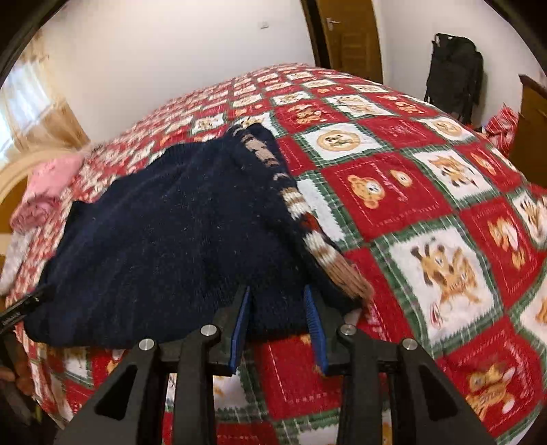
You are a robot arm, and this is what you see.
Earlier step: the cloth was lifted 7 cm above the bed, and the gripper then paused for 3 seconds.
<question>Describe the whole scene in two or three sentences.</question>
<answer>A large piece of dark navy fabric lies partly folded on a bed with a red, white and green patterned quilt. Dark gripper fingers reach in from the bottom of the view. Behind the bed are a pale wall, a wooden door or panel, and a dark item hanging near a chair.</answer>
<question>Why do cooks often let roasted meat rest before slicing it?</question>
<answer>Resting helps the meat keep more of its juices when it is cut.</answer>
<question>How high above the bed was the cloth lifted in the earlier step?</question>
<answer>The cloth was lifted 7 cm above the bed.</answer>
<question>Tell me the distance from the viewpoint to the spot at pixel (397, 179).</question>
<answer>Close to 17.2cm.</answer>
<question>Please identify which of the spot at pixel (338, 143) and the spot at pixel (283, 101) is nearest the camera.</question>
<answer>The spot at pixel (338, 143), I think.</answer>
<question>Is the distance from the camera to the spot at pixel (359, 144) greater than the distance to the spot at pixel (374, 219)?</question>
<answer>yes</answer>
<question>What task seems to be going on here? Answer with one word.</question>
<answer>Folding</answer>
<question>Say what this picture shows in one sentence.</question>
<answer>The picture shows a dark cloth spread on a colorful patchwork-style bed cover, with dark gripper fingers in front of it.</answer>
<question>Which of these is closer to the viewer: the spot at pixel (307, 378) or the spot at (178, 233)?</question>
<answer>That's the spot at pixel (307, 378).</answer>
